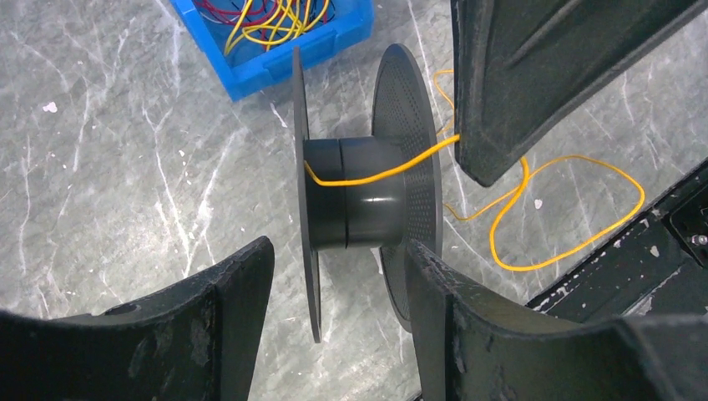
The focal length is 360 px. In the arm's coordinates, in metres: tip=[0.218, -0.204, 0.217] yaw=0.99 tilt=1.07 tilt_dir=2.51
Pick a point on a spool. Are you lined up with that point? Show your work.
Spool: pixel (381, 213)
Where the gripper would land if it went straight down: (331, 253)
Gap right in the picture ≈ 0.031 m
Gap up in the picture ≈ 0.026 m
Picture right, in the arm's axes = (cos(yaw), sin(yaw)) = (cos(0.99), sin(0.99)) = (0.549, 0.836)
Picture up, in the arm's axes = (-sin(yaw), cos(yaw)) = (-0.836, 0.549)
Move = gap right × picture right + gap up × picture up = 0.031 × (0.549, 0.836) + 0.026 × (-0.836, 0.549) = (-0.005, 0.040) m
New position = tip + move = (0.218, -0.204) + (-0.005, 0.040) = (0.213, -0.164) m
Distance to move = √((-0.005)² + 0.040²) = 0.040 m
Lined up (within 0.02 m)? 0.040 ≥ 0.02, so no
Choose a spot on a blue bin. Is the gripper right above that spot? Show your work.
Blue bin: pixel (254, 68)
Where the gripper would land if it went straight down: (331, 253)
Gap right in the picture ≈ -0.070 m
Gap up in the picture ≈ 0.162 m
Picture right, in the arm's axes = (cos(yaw), sin(yaw)) = (cos(0.99), sin(0.99)) = (0.549, 0.836)
Picture up, in the arm's axes = (-sin(yaw), cos(yaw)) = (-0.836, 0.549)
Move = gap right × picture right + gap up × picture up = -0.070 × (0.549, 0.836) + 0.162 × (-0.836, 0.549) = (-0.174, 0.030) m
New position = tip + move = (0.218, -0.204) + (-0.174, 0.030) = (0.044, -0.174) m
Distance to move = √((-0.174)² + 0.030²) = 0.177 m
Lined up (within 0.02 m)? 0.177 ≥ 0.02, so no
